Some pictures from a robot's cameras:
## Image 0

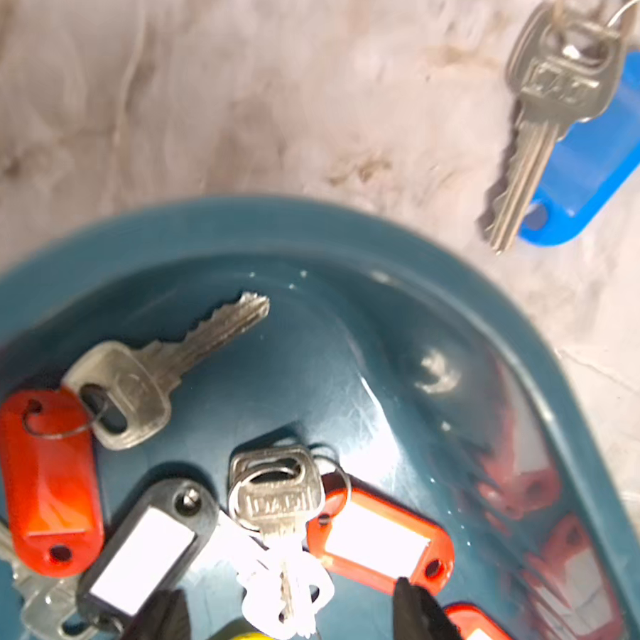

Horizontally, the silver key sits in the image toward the left.
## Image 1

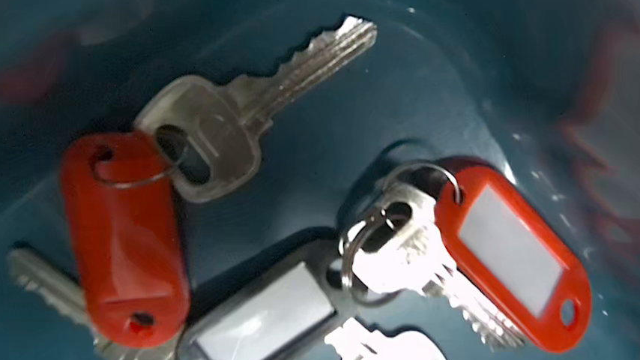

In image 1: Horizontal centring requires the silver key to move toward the right.
